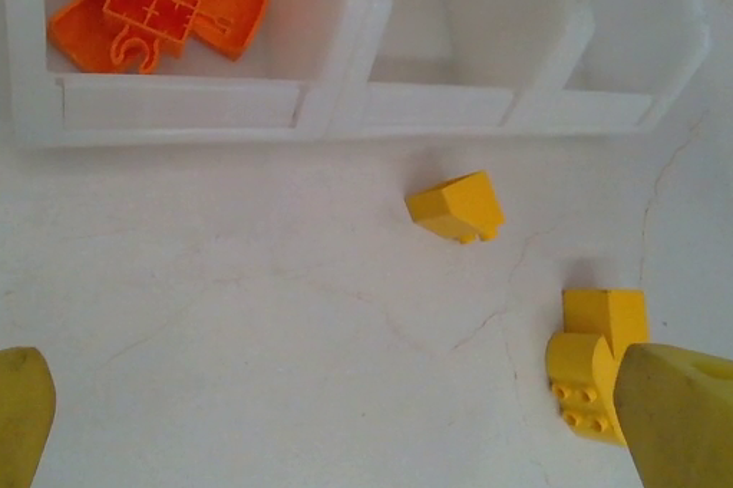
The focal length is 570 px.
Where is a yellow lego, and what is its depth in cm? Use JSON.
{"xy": [461, 210], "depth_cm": 26.9}
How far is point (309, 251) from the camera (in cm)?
26.2
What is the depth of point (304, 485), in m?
0.237
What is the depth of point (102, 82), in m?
0.190
